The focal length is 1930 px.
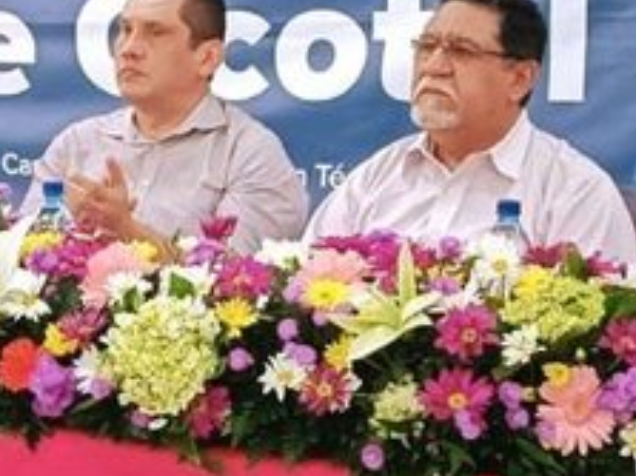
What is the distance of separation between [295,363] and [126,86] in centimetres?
217

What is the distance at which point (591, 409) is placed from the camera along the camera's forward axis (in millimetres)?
1840

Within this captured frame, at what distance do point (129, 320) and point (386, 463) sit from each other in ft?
0.99

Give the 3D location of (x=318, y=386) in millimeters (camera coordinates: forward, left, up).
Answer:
(1906, 0, -146)

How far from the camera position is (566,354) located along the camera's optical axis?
1888 millimetres

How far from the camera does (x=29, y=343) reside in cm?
206

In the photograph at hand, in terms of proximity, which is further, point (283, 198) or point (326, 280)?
point (283, 198)

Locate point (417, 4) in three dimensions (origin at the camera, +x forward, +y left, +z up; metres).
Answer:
(4.13, -0.20, 0.49)

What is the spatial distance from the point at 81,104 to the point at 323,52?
0.63 metres

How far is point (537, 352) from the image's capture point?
1874 millimetres

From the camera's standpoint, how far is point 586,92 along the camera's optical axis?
400 cm

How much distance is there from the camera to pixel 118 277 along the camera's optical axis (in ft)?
6.75

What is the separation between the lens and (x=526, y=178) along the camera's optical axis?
3.67 m

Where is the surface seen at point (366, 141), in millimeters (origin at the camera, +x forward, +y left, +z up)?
(4200, -101, 207)

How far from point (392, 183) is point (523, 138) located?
270 millimetres

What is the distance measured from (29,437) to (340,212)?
181cm

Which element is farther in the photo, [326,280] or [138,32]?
[138,32]

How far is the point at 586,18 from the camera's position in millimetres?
3983

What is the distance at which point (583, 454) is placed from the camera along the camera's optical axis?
186 centimetres

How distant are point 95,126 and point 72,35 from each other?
13.0 inches
